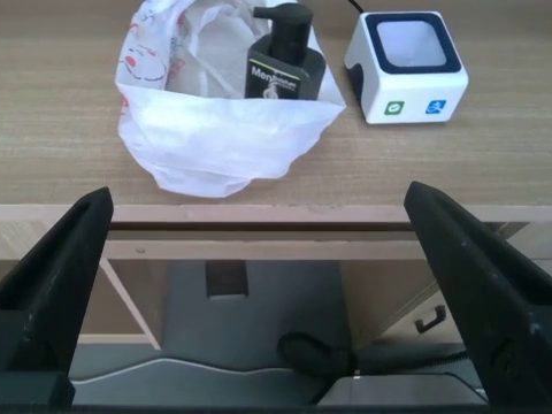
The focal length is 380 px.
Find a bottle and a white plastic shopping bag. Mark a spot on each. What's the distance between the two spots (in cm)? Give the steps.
Bottle: at (286, 67), depth ≈ 31.2 cm
White plastic shopping bag: at (213, 139), depth ≈ 31.9 cm
Difference in the image plane ≈ 8.5 cm
Depth difference = 31.9 - 31.2 = 0.7 cm
Distance = √(difference in the image plane² + depth difference²) = √(8.5² + 0.7²) = 8.5 cm
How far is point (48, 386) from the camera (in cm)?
6.5
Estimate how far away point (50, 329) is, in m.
0.084
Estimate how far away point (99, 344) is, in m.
0.970
